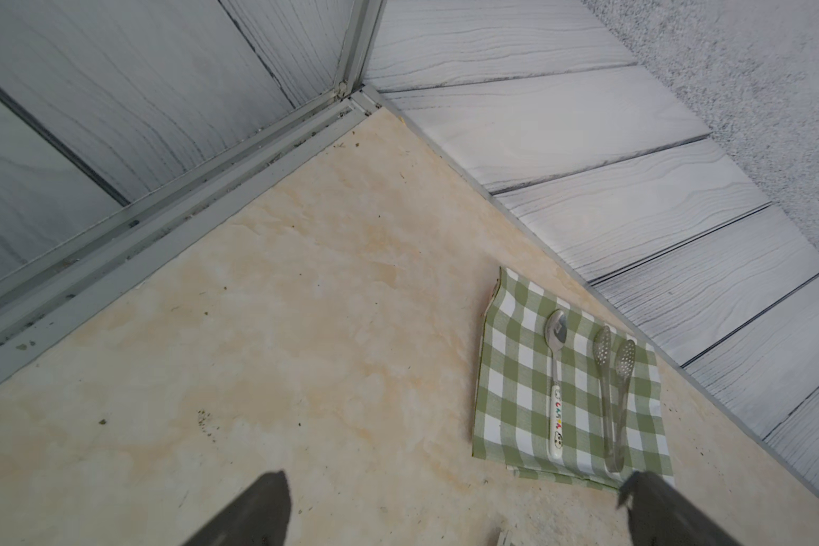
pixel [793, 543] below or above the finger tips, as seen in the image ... below
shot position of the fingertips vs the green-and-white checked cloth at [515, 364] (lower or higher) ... lower
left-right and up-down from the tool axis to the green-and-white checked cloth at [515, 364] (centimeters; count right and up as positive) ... (8, -19)
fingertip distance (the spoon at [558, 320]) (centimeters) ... 42
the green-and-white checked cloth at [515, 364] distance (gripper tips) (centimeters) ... 35
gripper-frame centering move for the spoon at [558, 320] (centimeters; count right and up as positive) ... (15, -18)
